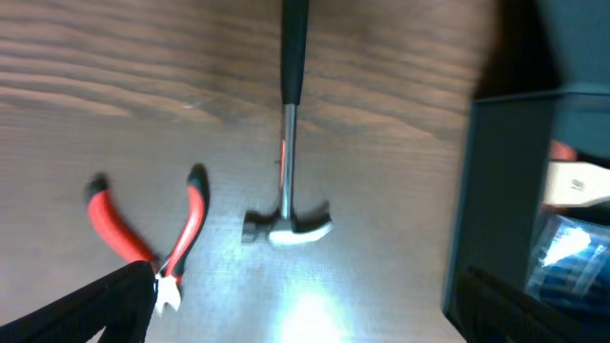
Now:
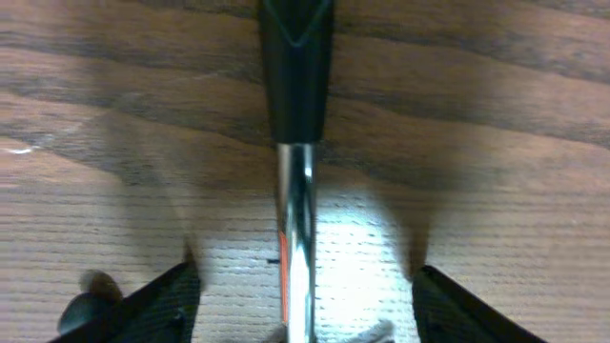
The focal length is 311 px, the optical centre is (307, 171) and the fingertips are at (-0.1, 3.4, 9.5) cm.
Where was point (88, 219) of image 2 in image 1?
[205, 137]
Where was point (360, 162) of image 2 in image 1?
[313, 119]
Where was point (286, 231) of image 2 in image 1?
[284, 141]
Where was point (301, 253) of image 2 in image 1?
[289, 151]
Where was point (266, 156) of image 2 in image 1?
[277, 114]
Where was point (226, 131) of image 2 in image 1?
[264, 104]
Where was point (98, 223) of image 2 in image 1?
[208, 139]
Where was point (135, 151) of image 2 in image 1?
[230, 110]
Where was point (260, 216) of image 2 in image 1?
[273, 140]
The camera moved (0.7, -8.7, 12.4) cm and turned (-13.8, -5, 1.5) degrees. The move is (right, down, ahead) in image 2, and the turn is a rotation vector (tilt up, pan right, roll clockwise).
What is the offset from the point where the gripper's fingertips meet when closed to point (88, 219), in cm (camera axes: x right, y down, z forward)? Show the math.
Match in image 1: (205, 137)
Lens distortion: small
Without the rotation = (205, 137) rotated by (13.8, 5, -1.5) degrees = (228, 62)
Parallax in y = 62 − 219 = -157 px
Pixels from centre = 62 − 171 = -109 px
Depth = (focal length × move down − pixels from centre × move ahead) ÷ parallax = (311 × (-8.7) − (-109) × 12.4) ÷ (-157) = (-2705.7 − (-1351.6)) ÷ (-157) = -1354.1 ÷ (-157) = 8.6 cm
Right of the camera = (x − centre x) × depth ÷ focal length = (88 − 307) × 8.6 ÷ 311 = -6.1 cm
Down from the camera = (y − centre y) × depth ÷ focal length = (219 − 171) × 8.6 ÷ 311 = 1.3 cm
From the fingertips = (right, down, depth) − fingertips = (-6.1, 1.3, 8.6) − (-0.1, 3.4, 9.5) = (-6.0, -2.1, -0.9) cm
Between the fingers? no
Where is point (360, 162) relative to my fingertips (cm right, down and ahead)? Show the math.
Match in image 1: (313, 119)
Lens distortion: small
Without the rotation = (313, 119) rotated by (13.8, 5, -1.5) degrees = (339, 36)
Parallax in y = 36 − 162 = -126 px
Pixels from centre = 36 − 171 = -135 px
Depth = (focal length × move down − pixels from centre × move ahead) ÷ parallax = (311 × (-8.7) − (-135) × 12.4) ÷ (-126) = (-2705.7 − (-1674)) ÷ (-126) = -1031.7 ÷ (-126) = 8.2 cm
Right of the camera = (x − centre x) × depth ÷ focal length = (360 − 307) × 8.2 ÷ 311 = 1.4 cm
Down from the camera = (y − centre y) × depth ÷ focal length = (162 − 171) × 8.2 ÷ 311 = -0.2 cm
From the fingertips = (right, down, depth) − fingertips = (1.4, -0.2, 8.2) − (-0.1, 3.4, 9.5) = (1.5, -3.6, -1.3) cm
Between the fingers? no
